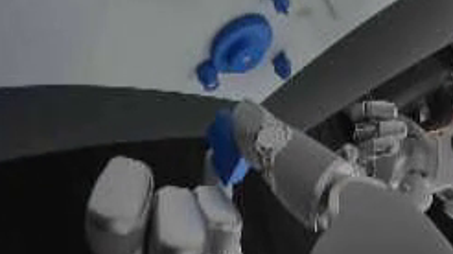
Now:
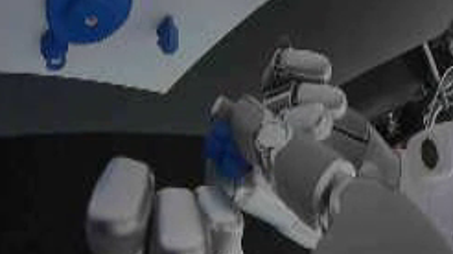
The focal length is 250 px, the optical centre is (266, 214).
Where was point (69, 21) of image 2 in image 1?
[231, 58]
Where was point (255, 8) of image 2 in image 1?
[337, 40]
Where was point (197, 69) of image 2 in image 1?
[286, 84]
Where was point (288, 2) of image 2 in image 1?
[359, 33]
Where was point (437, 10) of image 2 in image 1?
out of view
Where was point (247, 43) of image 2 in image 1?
[324, 63]
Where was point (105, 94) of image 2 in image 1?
[217, 107]
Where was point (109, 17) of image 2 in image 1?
[257, 55]
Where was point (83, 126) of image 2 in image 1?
[190, 132]
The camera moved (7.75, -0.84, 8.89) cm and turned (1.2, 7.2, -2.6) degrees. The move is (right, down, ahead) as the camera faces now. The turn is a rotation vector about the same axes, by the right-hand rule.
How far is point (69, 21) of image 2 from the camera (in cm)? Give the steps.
In image 1: (231, 58)
Lens distortion: too large to triangulate
Depth ≈ 11.1 cm
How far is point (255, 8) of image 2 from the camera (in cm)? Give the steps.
In image 1: (337, 40)
Lens distortion: too large to triangulate
Depth ≈ 22.4 cm
